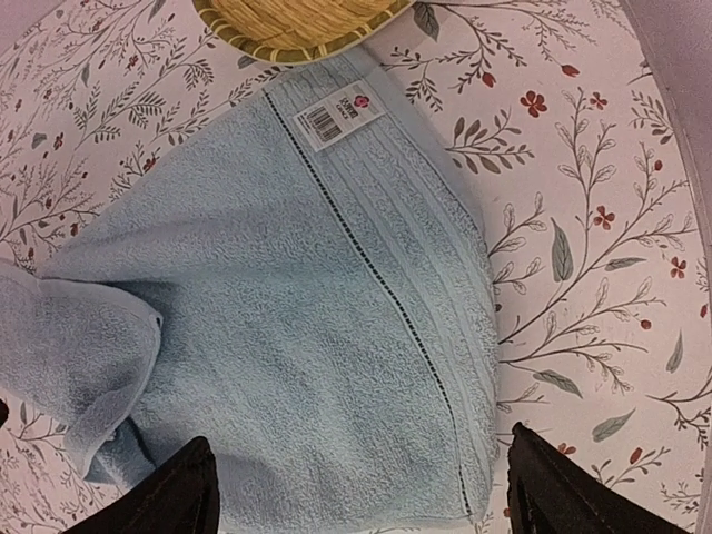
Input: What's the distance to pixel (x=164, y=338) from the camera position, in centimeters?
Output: 22.9 centimeters.
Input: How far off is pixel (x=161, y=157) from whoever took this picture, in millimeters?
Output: 242 millimeters.
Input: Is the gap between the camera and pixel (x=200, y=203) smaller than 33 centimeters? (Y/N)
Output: Y.
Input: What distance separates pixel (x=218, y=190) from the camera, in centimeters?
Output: 23.0 centimeters.
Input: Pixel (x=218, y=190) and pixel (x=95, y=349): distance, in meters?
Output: 0.162 meters.
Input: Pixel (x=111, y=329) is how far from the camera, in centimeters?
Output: 24.0 centimeters.
